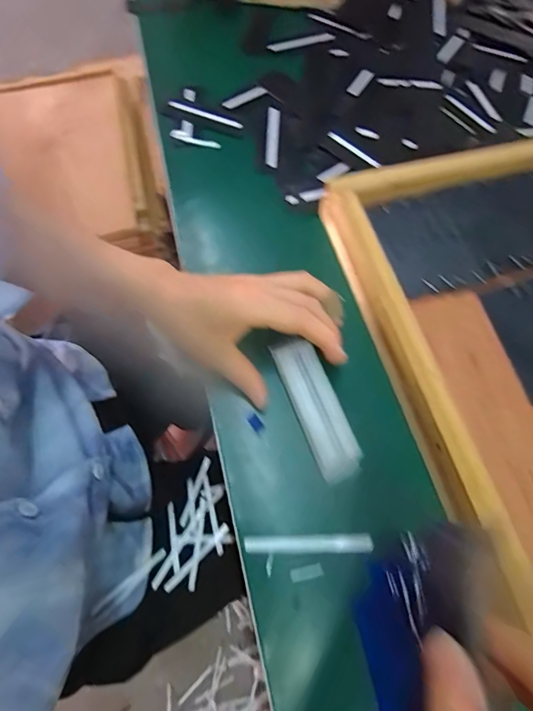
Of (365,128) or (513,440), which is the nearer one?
(513,440)

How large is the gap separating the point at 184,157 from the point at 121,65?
78.7 centimetres

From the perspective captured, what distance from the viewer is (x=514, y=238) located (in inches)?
12.97

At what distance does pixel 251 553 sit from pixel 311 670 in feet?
0.22

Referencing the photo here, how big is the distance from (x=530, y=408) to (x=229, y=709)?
0.86 meters

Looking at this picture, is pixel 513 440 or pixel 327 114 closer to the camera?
pixel 513 440

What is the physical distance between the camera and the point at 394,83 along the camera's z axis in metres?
0.44

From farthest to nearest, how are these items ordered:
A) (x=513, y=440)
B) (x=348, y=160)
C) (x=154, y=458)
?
1. (x=154, y=458)
2. (x=348, y=160)
3. (x=513, y=440)

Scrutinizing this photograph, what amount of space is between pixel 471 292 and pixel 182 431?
0.33m

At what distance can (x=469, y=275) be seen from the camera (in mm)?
318

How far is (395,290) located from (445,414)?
8.9 centimetres

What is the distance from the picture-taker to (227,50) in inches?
18.10

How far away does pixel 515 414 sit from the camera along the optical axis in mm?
285

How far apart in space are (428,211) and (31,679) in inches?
15.77

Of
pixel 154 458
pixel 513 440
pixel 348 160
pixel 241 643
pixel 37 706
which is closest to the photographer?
pixel 37 706

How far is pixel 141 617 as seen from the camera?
0.48 metres

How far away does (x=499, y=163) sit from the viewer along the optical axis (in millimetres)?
353

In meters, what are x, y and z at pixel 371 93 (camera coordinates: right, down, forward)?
(0.115, -0.290, 0.433)

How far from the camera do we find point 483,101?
44.3cm

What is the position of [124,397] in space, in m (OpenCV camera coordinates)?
(-0.160, 0.045, 0.479)

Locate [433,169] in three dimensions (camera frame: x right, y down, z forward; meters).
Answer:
(0.142, -0.160, 0.342)

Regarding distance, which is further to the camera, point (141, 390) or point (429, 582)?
point (141, 390)

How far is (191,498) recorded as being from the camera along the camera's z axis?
45.5 cm
